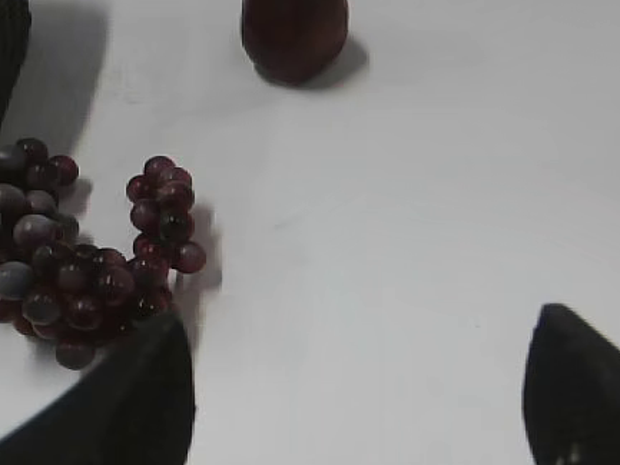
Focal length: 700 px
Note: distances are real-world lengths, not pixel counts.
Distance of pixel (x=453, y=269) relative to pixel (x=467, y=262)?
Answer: roughly 1.0cm
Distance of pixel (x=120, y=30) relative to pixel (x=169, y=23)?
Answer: roughly 3.7cm
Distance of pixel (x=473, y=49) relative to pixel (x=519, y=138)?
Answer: roughly 9.6cm
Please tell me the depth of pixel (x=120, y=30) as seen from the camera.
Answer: roughly 56.0cm
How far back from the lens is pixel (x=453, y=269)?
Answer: roughly 39.5cm
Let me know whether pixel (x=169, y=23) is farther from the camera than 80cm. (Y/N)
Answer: N
